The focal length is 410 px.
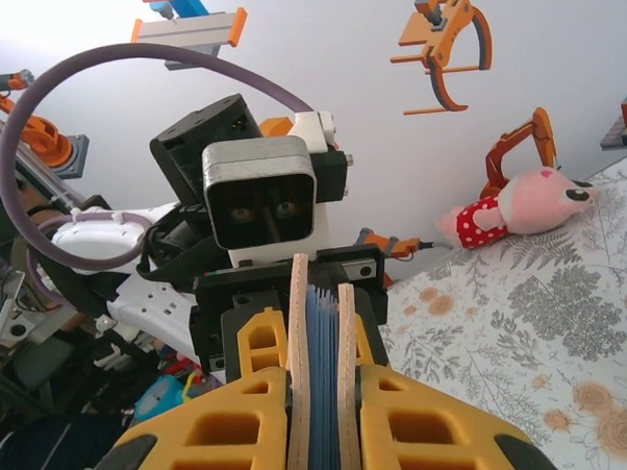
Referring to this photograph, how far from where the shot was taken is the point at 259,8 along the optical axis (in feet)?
1.98

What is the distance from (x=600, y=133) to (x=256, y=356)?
74.8cm

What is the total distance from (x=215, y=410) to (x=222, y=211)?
103 mm

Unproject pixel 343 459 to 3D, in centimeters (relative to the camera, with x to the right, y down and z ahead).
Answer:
(0.5, 3.9, 7.1)

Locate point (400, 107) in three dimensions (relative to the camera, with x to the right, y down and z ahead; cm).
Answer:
(14.1, -20.5, 66.1)

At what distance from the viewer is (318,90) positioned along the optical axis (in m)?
0.65

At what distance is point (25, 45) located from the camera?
0.64 metres

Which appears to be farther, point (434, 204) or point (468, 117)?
point (434, 204)

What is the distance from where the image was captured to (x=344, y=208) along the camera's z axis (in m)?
0.74

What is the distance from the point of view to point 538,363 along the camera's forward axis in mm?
438

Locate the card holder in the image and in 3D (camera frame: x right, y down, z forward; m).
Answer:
[298, 332], at (-0.003, 0.021, 0.089)

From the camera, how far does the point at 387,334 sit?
633mm

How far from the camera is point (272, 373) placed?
85 mm

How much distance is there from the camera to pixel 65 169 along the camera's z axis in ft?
2.31

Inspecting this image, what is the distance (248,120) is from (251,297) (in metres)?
0.11

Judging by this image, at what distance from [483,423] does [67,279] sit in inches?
19.29

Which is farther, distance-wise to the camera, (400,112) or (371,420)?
(400,112)

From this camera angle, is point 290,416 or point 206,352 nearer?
point 290,416
